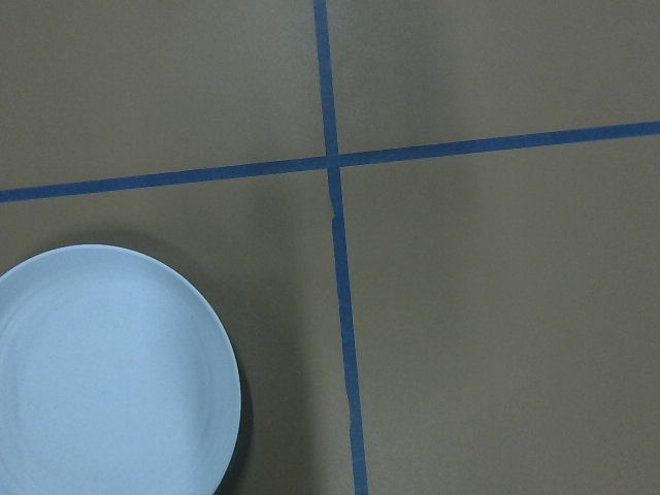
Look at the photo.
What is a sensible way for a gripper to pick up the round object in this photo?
Grip its rim gently
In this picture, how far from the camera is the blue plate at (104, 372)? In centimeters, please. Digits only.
37.9
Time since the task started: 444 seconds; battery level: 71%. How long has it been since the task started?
444 seconds
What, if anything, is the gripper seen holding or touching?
No gripper is visible, and nothing is seen being held or touched.
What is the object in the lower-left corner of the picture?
It is a plain, pale blue plate.
